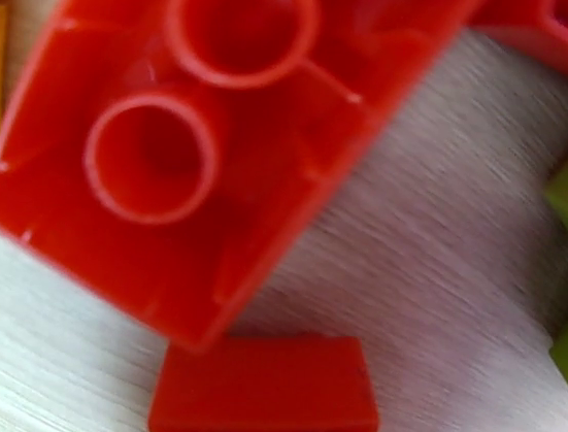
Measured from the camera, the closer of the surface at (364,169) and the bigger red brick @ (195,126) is the bigger red brick @ (195,126).
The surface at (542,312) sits 7.4 cm from the camera.
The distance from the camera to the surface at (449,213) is 6.6 cm.
